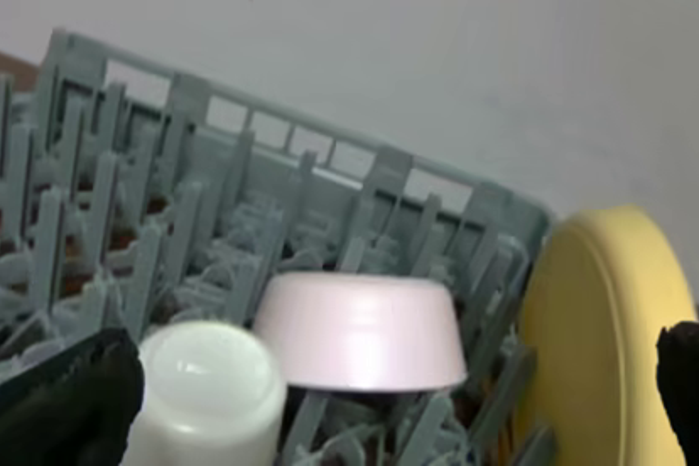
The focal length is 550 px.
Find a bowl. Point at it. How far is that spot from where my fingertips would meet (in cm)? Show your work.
Where the fingertips would meet: pixel (389, 357), depth ≈ 9.5 cm
Bowl: pixel (358, 330), depth ≈ 24.5 cm
Forward = object depth − fingertip depth = 24.5 − 9.5 = 15.0 cm
Right of the fingertips ≈ -1.5 cm
Down from the fingertips ≈ 4.1 cm
Straight-line distance = √(forward² + right² + down²) = √(15.0² + (-1.5)² + 4.1²) = 15.6 cm
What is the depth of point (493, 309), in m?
0.426
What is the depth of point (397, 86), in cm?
60.6
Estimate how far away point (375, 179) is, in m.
0.492
